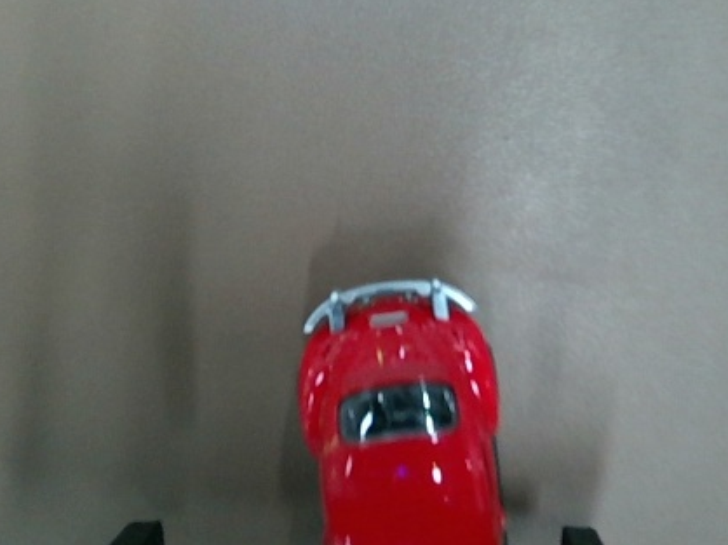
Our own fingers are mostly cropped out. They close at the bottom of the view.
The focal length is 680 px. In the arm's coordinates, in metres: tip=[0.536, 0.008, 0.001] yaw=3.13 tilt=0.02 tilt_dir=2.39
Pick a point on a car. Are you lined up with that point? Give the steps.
Car: pixel (396, 383)
Spot straight below the gripper: (369, 544)
Error right in the image: about 0.007 m
Error up in the image: about 0.047 m
Image right, in the arm's axes = (cos(yaw), sin(yaw)) = (cos(3.13), sin(3.13)) = (-1.000, 0.012)
Image up, in the arm's axes = (-sin(yaw), cos(yaw)) = (-0.012, -1.000)
Move = error right * image right + error up * image up = 0.007 * (-1.000, 0.012) + 0.047 * (-0.012, -1.000) = (-0.008, -0.047) m
Target = tip + move = (0.536, 0.008) + (-0.008, -0.047) = (0.528, -0.039) m
Distance to move = sqrt((-0.008)^2 + (-0.047)^2) = 0.048 m
Lined up (within 0.02 m)? 0.048 >= 0.02, so no
